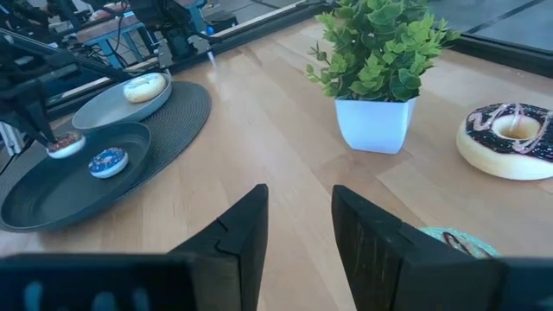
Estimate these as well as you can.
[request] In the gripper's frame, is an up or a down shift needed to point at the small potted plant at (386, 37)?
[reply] Go up.
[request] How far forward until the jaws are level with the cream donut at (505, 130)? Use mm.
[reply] 140mm from the fingertips.
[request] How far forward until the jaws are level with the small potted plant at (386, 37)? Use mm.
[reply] 133mm from the fingertips.
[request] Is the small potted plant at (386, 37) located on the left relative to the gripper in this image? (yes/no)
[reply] No
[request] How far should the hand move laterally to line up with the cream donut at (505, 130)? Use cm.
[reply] Probably 19.0cm to the right.
